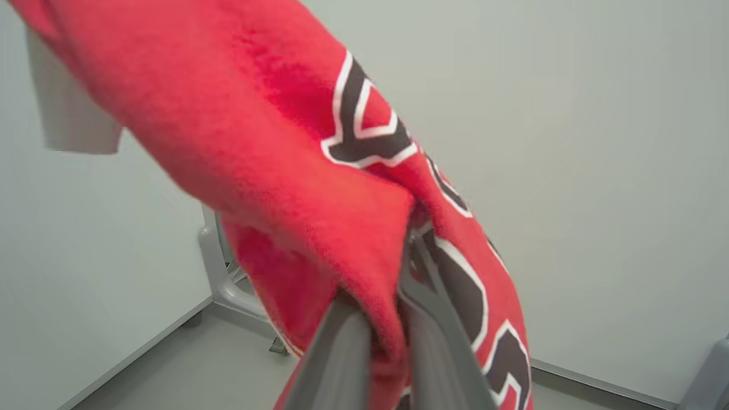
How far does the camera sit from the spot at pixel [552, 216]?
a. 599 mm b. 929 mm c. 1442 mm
a. 599 mm
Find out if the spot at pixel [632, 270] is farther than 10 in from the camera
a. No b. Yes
b. Yes
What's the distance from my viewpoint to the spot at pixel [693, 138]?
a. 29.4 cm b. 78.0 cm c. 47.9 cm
c. 47.9 cm
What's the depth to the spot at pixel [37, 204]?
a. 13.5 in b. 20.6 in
b. 20.6 in
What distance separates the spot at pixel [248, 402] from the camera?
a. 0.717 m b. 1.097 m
a. 0.717 m
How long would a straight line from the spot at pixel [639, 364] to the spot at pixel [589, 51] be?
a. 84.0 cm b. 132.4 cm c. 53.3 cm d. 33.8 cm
c. 53.3 cm
